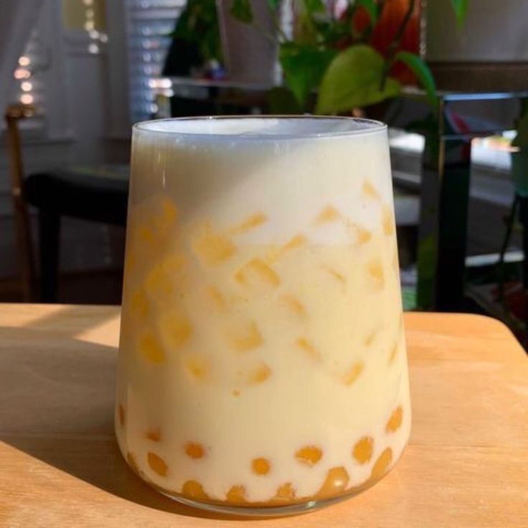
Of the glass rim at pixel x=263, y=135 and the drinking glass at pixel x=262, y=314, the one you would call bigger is the drinking glass.
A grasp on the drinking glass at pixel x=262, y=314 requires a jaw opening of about 7.7cm.
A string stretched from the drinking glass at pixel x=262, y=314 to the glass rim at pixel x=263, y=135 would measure 4.9cm.
